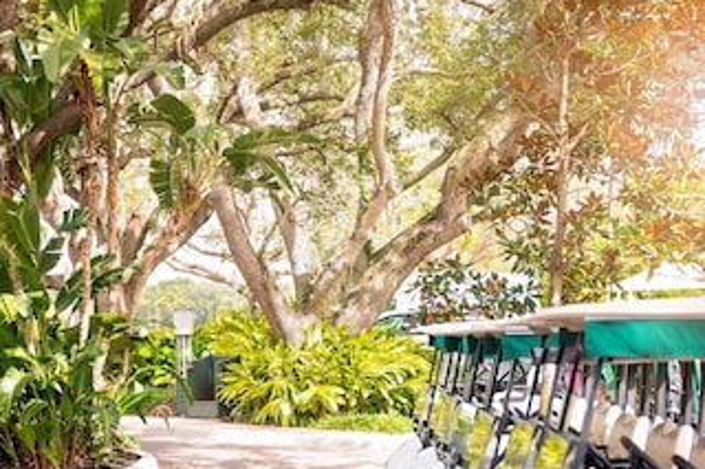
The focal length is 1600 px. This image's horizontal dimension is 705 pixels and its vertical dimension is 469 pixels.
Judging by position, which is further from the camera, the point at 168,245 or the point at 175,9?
the point at 175,9

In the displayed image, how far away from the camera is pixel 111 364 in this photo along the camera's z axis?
17398mm

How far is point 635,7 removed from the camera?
15.9 metres

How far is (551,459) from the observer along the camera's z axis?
6853mm

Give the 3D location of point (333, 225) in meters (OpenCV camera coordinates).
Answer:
(-0.50, -0.23, 42.63)

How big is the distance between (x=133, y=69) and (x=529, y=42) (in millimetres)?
6753

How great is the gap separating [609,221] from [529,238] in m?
1.51

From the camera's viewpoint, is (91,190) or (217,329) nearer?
(91,190)

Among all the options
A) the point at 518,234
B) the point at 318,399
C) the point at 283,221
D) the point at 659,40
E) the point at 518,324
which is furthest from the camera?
the point at 283,221

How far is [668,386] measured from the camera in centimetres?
1305

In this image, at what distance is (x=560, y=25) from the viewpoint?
16.3 m

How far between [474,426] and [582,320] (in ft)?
9.21

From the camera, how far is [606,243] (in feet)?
59.4

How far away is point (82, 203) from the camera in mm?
17086

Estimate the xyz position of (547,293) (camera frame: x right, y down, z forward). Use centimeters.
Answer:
(241, 74, 1978)

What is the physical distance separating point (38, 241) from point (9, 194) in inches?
53.8

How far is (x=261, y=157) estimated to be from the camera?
1692cm

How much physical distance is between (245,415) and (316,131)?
6.56m

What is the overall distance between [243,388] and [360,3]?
645 centimetres

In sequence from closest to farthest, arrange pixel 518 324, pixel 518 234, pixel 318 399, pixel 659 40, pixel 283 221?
pixel 518 324, pixel 659 40, pixel 518 234, pixel 318 399, pixel 283 221

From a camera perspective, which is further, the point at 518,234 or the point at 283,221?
the point at 283,221

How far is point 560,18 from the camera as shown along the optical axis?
16.2 metres

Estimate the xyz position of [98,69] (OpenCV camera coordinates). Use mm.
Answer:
(-2477, -1608, 15509)
